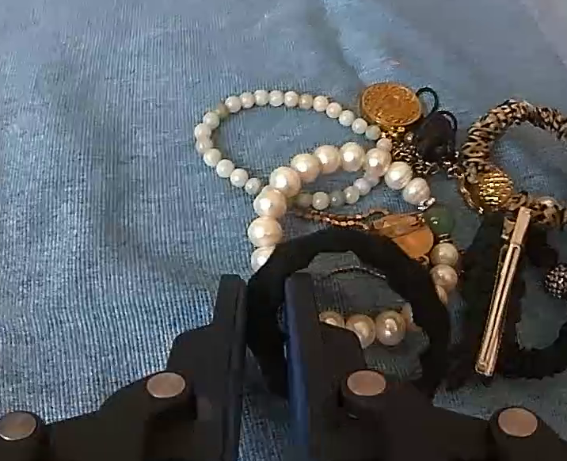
**Which is nearest the camera out of the spot at x=374, y=366 and the spot at x=162, y=103?**
spot at x=374, y=366

**Which is nearest the camera out of the spot at x=397, y=414 and the spot at x=561, y=406?**
spot at x=397, y=414

**Which is nearest the camera out of the spot at x=441, y=152 and the spot at x=517, y=80?**
spot at x=441, y=152

**Report the depth value at the spot at x=454, y=264. In metres, please. Digits only.**
0.153

**What distance is there between the spot at x=397, y=414 and the spot at x=454, y=264 (metres)? Digits only.**
0.087

**Distance between the spot at x=441, y=152 and the spot at x=517, y=80 please
In metres, please. Digits only.**
0.081

**What is the true 3D distance from the spot at x=374, y=366 to the spot at x=561, y=406 (metres)? Digits only.**
0.069

